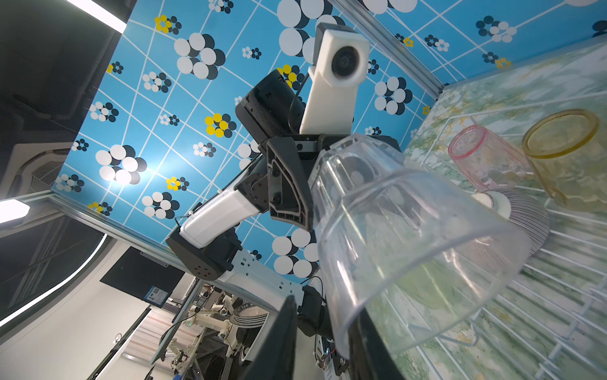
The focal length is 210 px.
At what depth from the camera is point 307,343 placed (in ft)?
2.172

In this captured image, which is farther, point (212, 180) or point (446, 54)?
point (212, 180)

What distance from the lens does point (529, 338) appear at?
0.258 meters

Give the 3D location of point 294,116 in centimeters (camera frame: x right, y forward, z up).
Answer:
(-3.1, 24.9, 7.5)

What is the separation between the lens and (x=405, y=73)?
0.779m

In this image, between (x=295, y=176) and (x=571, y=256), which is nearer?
(x=295, y=176)

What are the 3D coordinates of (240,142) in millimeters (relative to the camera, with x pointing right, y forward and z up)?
(-283, 747, 140)

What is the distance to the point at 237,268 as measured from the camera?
1.472 feet

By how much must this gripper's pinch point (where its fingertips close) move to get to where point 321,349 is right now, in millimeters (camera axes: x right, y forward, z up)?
(1, 488, -376)

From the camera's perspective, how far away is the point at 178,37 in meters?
0.655

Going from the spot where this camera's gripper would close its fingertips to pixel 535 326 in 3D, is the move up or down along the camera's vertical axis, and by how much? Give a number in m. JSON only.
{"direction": "down", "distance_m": 0.114}

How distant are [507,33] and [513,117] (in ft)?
0.683

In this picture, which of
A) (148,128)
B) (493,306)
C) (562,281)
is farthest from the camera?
(148,128)

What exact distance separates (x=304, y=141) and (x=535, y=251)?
0.322 m

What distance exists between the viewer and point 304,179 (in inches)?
5.61

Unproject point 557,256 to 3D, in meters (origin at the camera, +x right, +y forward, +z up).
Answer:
(0.305, 0.272, -0.088)

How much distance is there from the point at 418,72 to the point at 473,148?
547 mm

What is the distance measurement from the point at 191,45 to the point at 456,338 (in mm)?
945

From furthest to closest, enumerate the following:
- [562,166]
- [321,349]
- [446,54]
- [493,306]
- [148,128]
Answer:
[148,128], [446,54], [321,349], [493,306], [562,166]

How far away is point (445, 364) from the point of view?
0.321 meters

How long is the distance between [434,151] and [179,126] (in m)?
0.811

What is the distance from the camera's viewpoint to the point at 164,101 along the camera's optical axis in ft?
2.259

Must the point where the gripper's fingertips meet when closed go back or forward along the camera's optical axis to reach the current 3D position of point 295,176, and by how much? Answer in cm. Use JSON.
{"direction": "forward", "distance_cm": 5.0}

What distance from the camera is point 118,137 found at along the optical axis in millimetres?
693

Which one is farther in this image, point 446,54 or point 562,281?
point 446,54

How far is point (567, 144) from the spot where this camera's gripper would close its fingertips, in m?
0.304

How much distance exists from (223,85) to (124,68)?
0.291m
